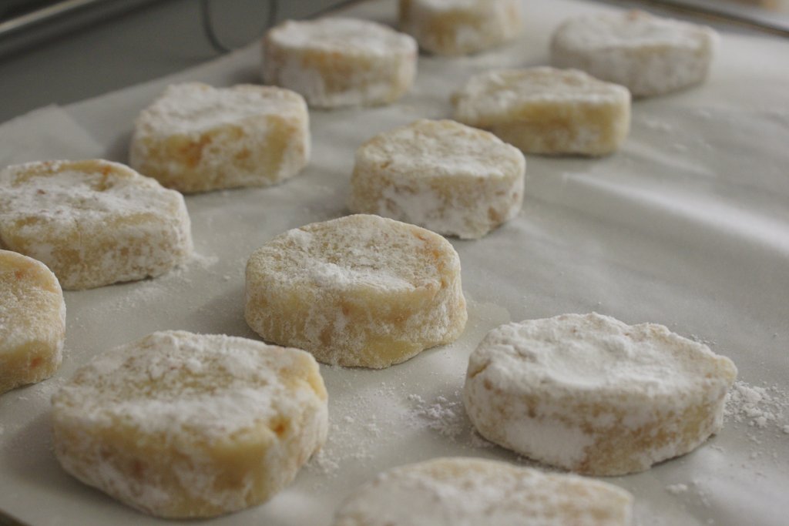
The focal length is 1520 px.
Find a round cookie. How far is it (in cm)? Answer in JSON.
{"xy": [595, 392], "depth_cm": 28.0}
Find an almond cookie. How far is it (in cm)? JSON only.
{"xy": [192, 421], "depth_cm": 26.9}
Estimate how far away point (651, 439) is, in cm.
28.3
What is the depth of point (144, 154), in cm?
37.5
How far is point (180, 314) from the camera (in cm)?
33.3
